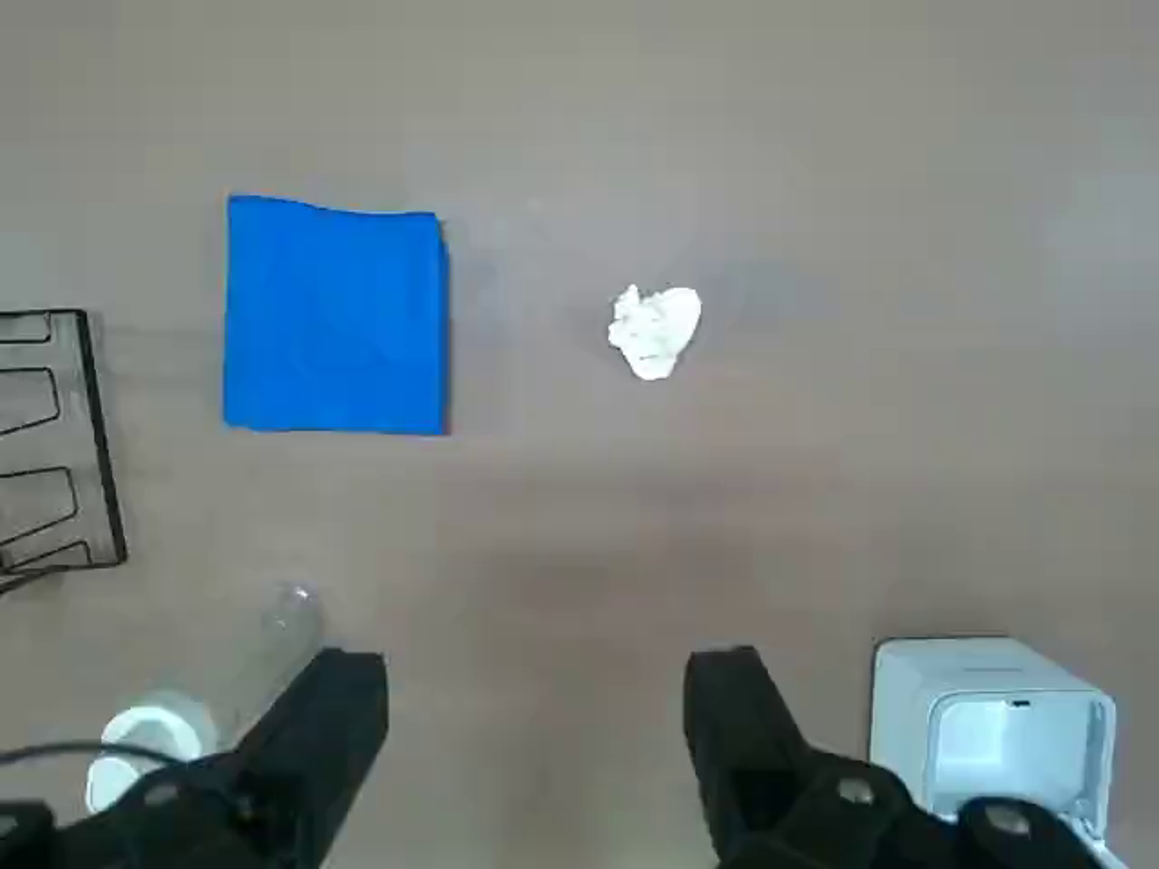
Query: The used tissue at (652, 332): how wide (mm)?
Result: 73 millimetres
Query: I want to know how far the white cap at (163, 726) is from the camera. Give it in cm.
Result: 42 centimetres
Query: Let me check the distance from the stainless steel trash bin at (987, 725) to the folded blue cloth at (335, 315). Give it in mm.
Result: 705 millimetres
